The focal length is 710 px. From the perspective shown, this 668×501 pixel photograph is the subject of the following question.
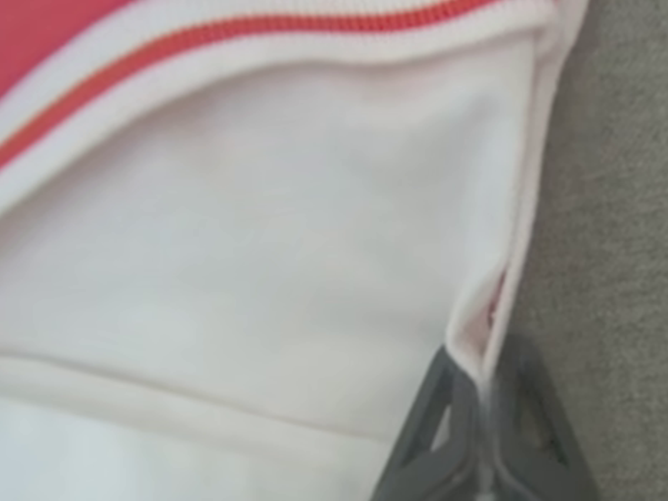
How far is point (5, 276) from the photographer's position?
4.58 inches

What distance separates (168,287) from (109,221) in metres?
0.012

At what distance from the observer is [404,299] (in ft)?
0.327

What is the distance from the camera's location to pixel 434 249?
9.8cm

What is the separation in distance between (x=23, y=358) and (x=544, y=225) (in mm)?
79

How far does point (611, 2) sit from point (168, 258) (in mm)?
74

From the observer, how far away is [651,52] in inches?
3.83

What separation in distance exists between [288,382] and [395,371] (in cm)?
1.6

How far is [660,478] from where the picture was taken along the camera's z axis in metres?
0.086

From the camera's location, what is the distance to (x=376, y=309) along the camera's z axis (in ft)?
0.332

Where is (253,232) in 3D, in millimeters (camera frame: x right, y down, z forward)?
(-11, -2, 107)

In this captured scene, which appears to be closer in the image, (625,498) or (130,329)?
(625,498)

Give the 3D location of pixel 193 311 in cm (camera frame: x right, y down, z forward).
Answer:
(-2.0, 0.9, 10.9)

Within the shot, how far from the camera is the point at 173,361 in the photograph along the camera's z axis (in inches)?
4.31

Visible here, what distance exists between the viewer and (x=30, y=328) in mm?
115
